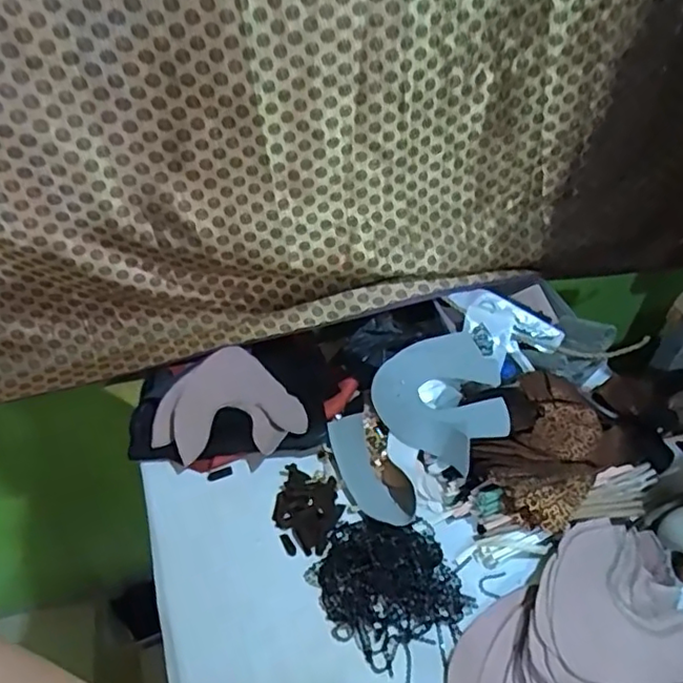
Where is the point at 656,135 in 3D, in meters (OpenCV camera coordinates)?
(0.443, -0.291, 0.866)

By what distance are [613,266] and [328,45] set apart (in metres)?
0.692

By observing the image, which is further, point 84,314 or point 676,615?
point 84,314

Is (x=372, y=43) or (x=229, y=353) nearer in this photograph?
(x=372, y=43)

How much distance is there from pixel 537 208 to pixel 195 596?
27.72 inches

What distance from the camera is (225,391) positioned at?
81.3 centimetres

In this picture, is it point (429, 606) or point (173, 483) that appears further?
point (173, 483)

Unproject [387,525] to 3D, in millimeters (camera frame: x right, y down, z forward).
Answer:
(53, 213, 708)

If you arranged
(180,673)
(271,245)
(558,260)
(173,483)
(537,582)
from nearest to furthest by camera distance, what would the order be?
(180,673), (537,582), (173,483), (271,245), (558,260)

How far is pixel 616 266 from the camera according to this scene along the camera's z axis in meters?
1.112

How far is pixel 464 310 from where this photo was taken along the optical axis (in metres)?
0.925

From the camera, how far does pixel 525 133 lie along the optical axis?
83.1 cm

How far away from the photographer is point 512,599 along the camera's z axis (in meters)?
0.669

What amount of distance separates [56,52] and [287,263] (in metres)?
0.367

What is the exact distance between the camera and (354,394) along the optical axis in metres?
0.833

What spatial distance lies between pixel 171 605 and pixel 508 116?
71.5 cm

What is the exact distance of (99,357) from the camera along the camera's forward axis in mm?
892

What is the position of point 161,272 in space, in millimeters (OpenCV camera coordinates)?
(-246, -94, 838)

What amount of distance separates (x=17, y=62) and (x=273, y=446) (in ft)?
1.605

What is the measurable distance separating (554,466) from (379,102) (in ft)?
1.577

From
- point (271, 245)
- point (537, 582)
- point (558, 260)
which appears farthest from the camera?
point (558, 260)

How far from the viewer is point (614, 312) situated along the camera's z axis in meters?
1.245

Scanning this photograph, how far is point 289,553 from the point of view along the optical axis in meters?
0.697
